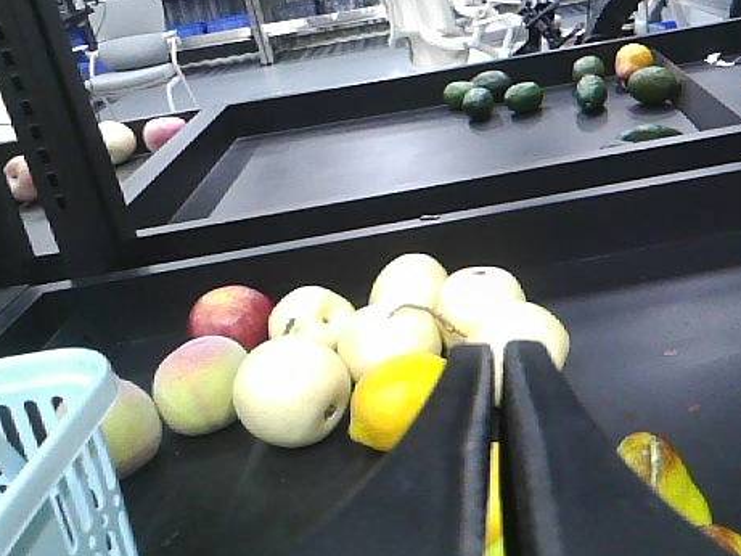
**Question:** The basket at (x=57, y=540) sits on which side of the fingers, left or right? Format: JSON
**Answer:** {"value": "left"}

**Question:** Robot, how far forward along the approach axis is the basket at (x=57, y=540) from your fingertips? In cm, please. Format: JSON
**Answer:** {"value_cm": 22.1}

